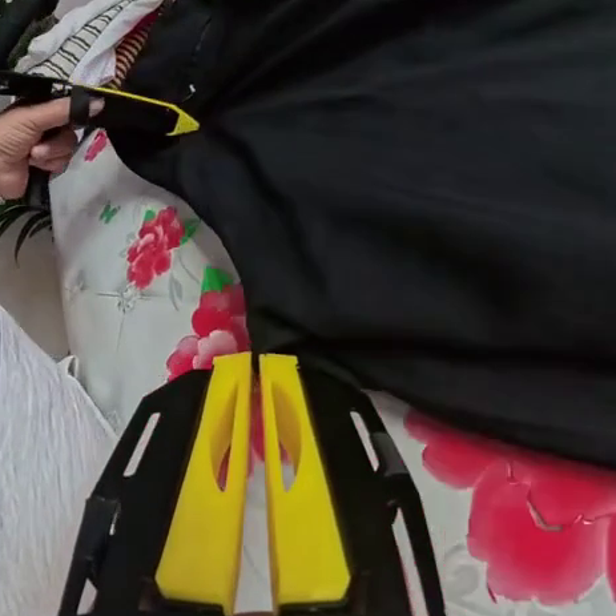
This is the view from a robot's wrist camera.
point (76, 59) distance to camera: 50.2 centimetres
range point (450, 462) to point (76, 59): 77.8 centimetres
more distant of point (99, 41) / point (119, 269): Point (99, 41)
